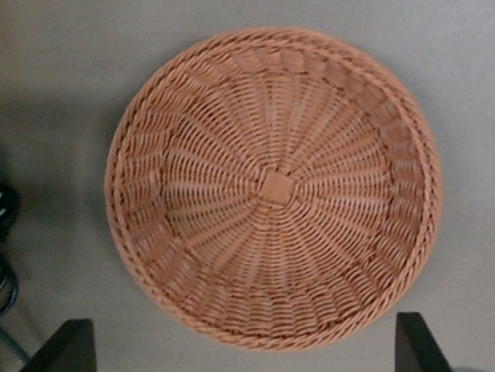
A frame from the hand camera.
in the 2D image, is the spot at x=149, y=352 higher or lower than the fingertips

lower

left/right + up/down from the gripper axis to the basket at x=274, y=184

1.1 inches left / 1.4 inches down

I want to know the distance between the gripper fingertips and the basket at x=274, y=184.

12.8 inches

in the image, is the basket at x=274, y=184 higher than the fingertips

yes

